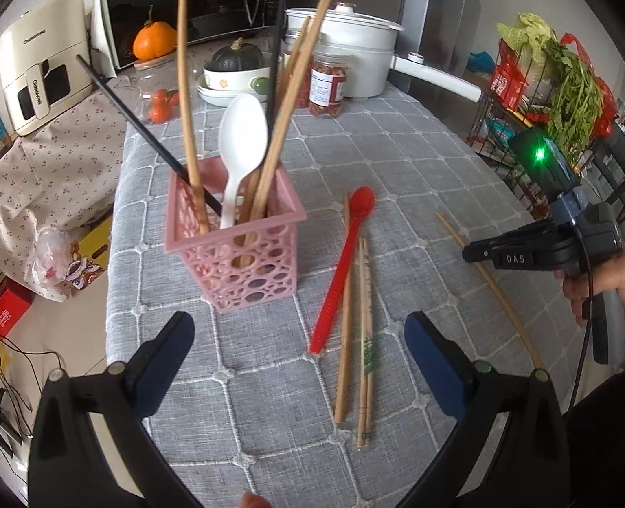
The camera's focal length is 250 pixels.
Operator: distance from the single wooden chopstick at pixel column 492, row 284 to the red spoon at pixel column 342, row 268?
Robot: 0.178 meters
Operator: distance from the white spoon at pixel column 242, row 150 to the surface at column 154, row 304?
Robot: 0.155 meters
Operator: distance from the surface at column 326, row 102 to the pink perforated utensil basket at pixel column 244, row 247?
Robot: 0.326 meters
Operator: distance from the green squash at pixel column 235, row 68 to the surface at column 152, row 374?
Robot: 0.448 meters
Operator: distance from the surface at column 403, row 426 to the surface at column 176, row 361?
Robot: 0.171 meters
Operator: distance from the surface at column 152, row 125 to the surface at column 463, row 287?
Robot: 0.529 meters
